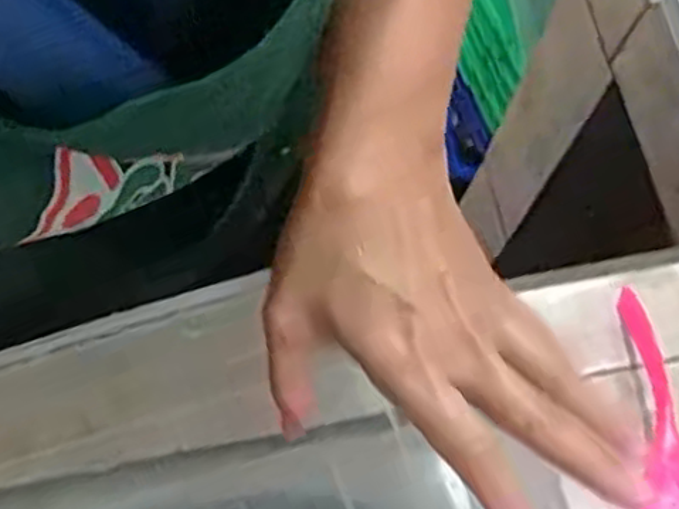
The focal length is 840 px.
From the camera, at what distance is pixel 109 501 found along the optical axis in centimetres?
43.6

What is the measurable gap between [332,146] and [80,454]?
0.232 metres

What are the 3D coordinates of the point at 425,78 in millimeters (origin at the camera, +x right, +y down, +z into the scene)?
(32, -65, 331)

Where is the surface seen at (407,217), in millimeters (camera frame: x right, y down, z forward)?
(25, -12, 323)

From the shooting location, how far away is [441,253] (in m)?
0.326

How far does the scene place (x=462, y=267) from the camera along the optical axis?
0.328m

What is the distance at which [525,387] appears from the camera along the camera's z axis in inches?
12.65

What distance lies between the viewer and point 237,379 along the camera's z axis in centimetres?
45.1

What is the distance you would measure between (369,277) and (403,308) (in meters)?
0.017

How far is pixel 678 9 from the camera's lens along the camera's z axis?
23.25 inches

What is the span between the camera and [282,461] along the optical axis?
1.468ft

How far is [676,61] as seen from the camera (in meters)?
0.588

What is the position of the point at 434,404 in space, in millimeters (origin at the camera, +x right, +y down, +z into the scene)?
(35, 58, 313)

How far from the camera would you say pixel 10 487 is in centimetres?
42.4
